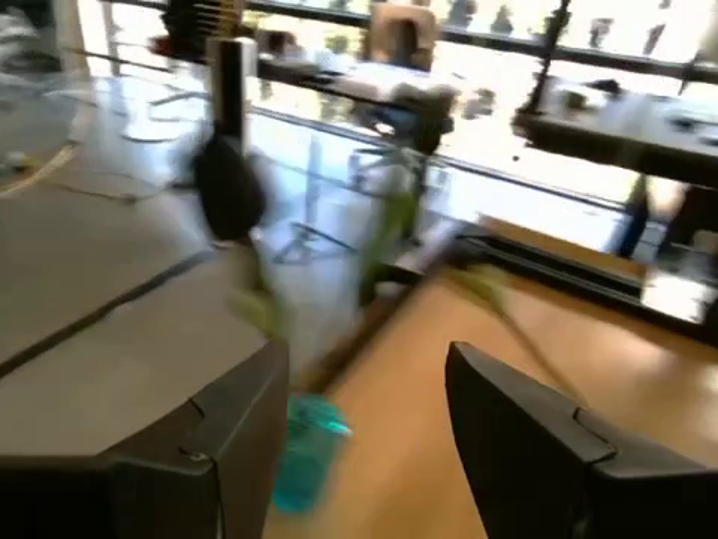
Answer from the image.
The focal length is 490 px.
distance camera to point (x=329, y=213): 280 cm
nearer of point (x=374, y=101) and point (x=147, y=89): point (x=374, y=101)
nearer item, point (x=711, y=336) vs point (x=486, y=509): point (x=486, y=509)
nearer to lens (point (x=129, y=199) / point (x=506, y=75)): point (x=129, y=199)
